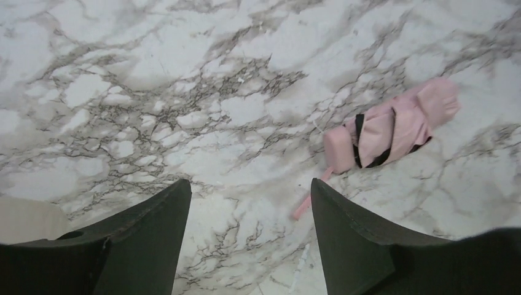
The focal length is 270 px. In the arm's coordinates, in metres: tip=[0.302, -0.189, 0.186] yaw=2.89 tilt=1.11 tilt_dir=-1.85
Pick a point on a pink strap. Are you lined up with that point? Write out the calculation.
Pink strap: pixel (303, 210)
Going straight down, the gripper lands at: (247, 201)
Gap right in the image ≈ 0.067 m
Gap up in the image ≈ -0.011 m
Image right, in the arm's axes = (cos(yaw), sin(yaw)) = (cos(2.89), sin(2.89)) = (-0.969, 0.249)
Image up, in the arm's axes = (-sin(yaw), cos(yaw)) = (-0.249, -0.969)
Move = gap right * image right + gap up * image up = 0.067 * (-0.969, 0.249) + (-0.011) * (-0.249, -0.969) = (-0.062, 0.027) m
New position = tip + move = (0.302, -0.189) + (-0.062, 0.027) = (0.240, -0.162) m
Distance to move = sqrt((-0.062)^2 + 0.027^2) = 0.068 m
Lined up (within 0.02 m)? 0.068 >= 0.02, so no
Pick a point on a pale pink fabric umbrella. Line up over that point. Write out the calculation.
Pale pink fabric umbrella: pixel (386, 132)
Going straight down, the gripper lands at: (247, 201)
Gap right in the image ≈ 0.149 m
Gap up in the image ≈ 0.070 m
Image right, in the arm's axes = (cos(yaw), sin(yaw)) = (cos(2.89), sin(2.89)) = (-0.969, 0.249)
Image up, in the arm's axes = (-sin(yaw), cos(yaw)) = (-0.249, -0.969)
Move = gap right * image right + gap up * image up = 0.149 * (-0.969, 0.249) + 0.070 * (-0.249, -0.969) = (-0.162, -0.031) m
New position = tip + move = (0.302, -0.189) + (-0.162, -0.031) = (0.140, -0.220) m
Distance to move = sqrt((-0.162)^2 + (-0.031)^2) = 0.165 m
Already lined up (within 0.02 m)? 0.165 >= 0.02, so no
